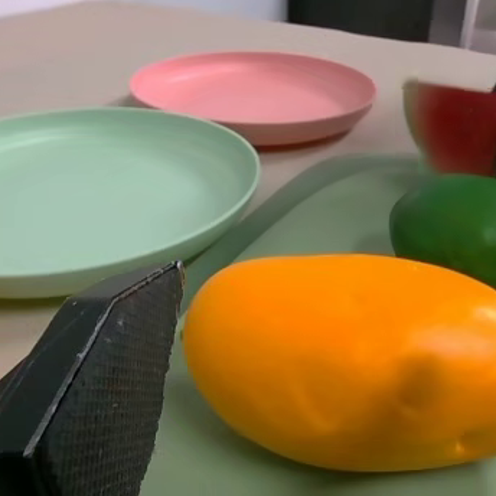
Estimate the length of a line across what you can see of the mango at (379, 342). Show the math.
True size ≈ 6.2 cm
Edge pixels: (379, 255), (379, 472)
Size in the image = 472 - 255 = 217 px
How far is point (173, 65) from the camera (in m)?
0.517
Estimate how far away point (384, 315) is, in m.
0.149
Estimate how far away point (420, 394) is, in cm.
13.7
